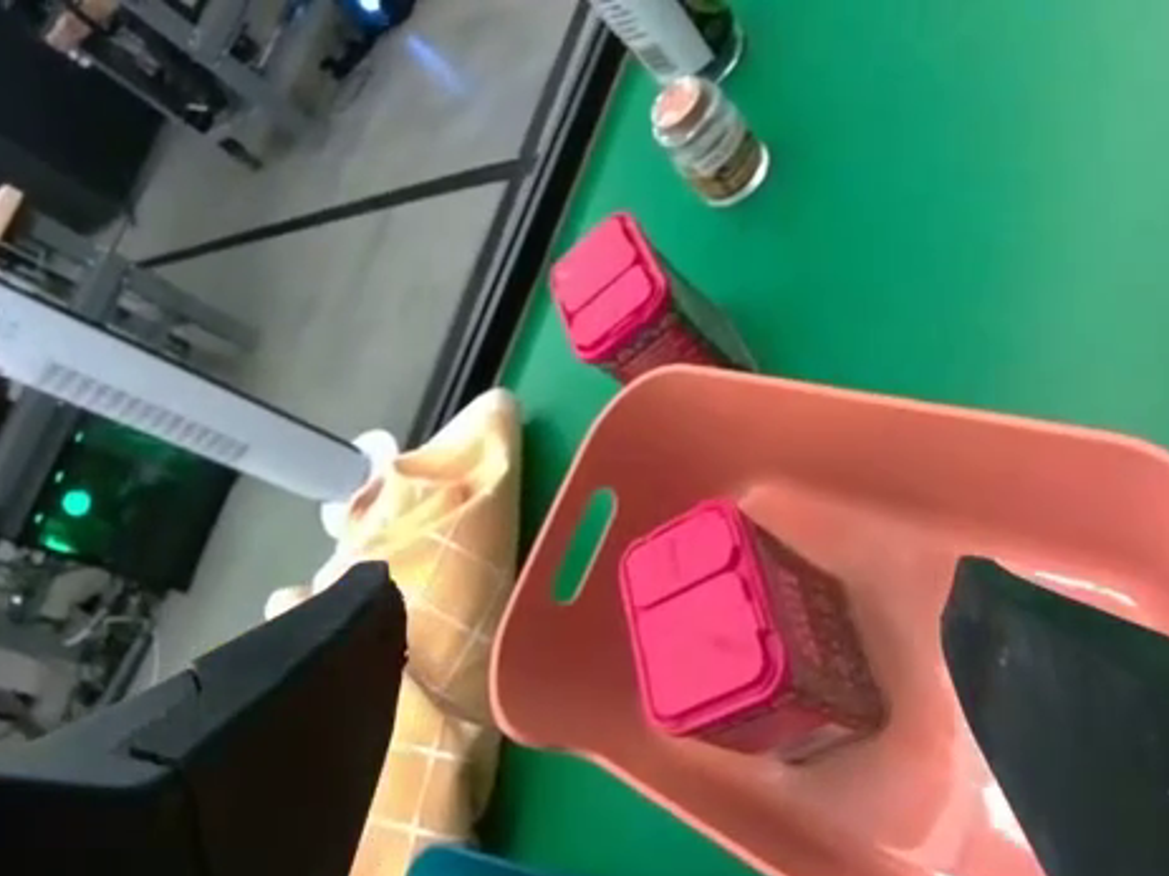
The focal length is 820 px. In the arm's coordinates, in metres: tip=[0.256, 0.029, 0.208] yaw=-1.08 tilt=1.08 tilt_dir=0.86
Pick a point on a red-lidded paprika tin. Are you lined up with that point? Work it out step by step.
Red-lidded paprika tin: at (746, 639)
Where the gripper would land if it went straight down: (1010, 848)
Error right in the picture: about -0.041 m
Error up in the picture: about 0.047 m
Picture right, in the arm's axes = (cos(yaw), sin(yaw)) = (cos(-1.08), sin(-1.08)) = (0.471, -0.882)
Picture up, in the arm's axes = (-sin(yaw), cos(yaw)) = (0.882, 0.471)
Move = error right * picture right + error up * picture up = -0.041 * (0.471, -0.882) + 0.047 * (0.882, 0.471) = (0.022, 0.058) m
New position = tip + move = (0.256, 0.029) + (0.022, 0.058) = (0.278, 0.087) m
Distance to move = sqrt(0.022^2 + 0.058^2) = 0.062 m
Lined up (within 0.02 m)? 0.062 >= 0.02, so no
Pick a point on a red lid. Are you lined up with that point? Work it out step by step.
Red lid: at (609, 281)
Where the gripper would land if it went straight down: (1010, 848)
Error right in the picture: about -0.081 m
Error up in the picture: about 0.212 m
Picture right, in the arm's axes = (cos(yaw), sin(yaw)) = (cos(-1.08), sin(-1.08)) = (0.471, -0.882)
Picture up, in the arm's axes = (-sin(yaw), cos(yaw)) = (0.882, 0.471)
Move = error right * picture right + error up * picture up = -0.081 * (0.471, -0.882) + 0.212 * (0.882, 0.471) = (0.149, 0.171) m
New position = tip + move = (0.256, 0.029) + (0.149, 0.171) = (0.405, 0.200) m
Distance to move = sqrt(0.149^2 + 0.171^2) = 0.227 m
Lined up (within 0.02 m)? 0.227 >= 0.02, so no
